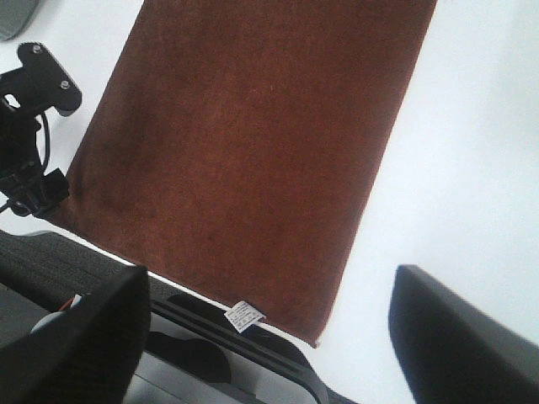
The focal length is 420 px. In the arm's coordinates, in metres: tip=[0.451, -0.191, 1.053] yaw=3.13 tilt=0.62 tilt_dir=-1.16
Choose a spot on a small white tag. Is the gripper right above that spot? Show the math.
Small white tag: at (243, 315)
Where the gripper would land: (349, 278)
Gap right in the picture ≈ -0.105 m
Gap up in the picture ≈ -0.036 m
Picture right, in the arm's axes = (cos(yaw), sin(yaw)) = (cos(3.13), sin(3.13)) = (-1.000, 0.012)
Picture up, in the arm's axes = (-sin(yaw), cos(yaw)) = (-0.012, -1.000)
Move = gap right · picture right + gap up · picture up = -0.105 · (-1.000, 0.012) + (-0.036) · (-0.012, -1.000) = (0.105, 0.035) m
New position = tip + move = (0.451, -0.191) + (0.105, 0.035) = (0.556, -0.156) m
Distance to move = √(0.105² + 0.035²) = 0.111 m
Lined up (within 0.02 m)? 0.111 ≥ 0.02, so no
